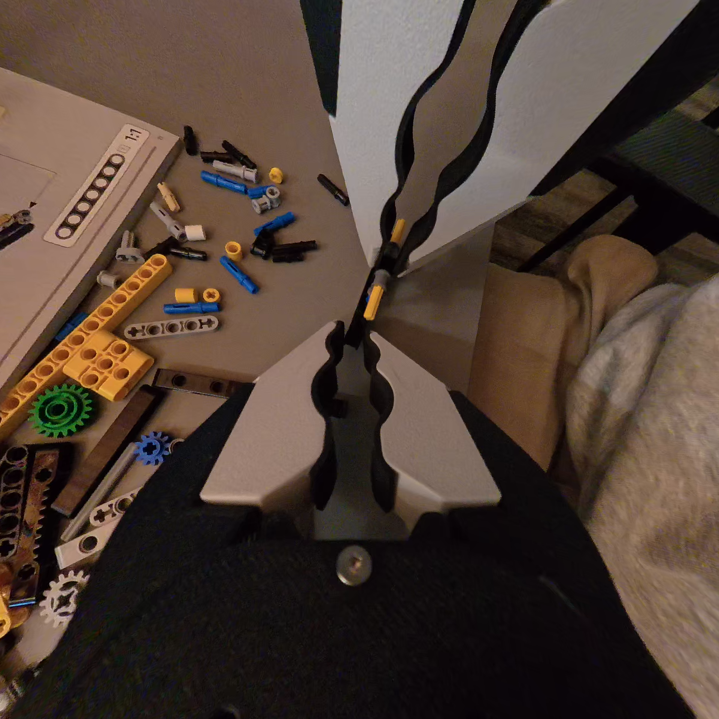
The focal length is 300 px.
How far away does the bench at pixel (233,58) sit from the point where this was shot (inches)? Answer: 7.7in
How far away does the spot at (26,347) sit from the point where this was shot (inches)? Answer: 4.8in
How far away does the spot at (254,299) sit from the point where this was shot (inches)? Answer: 6.2in
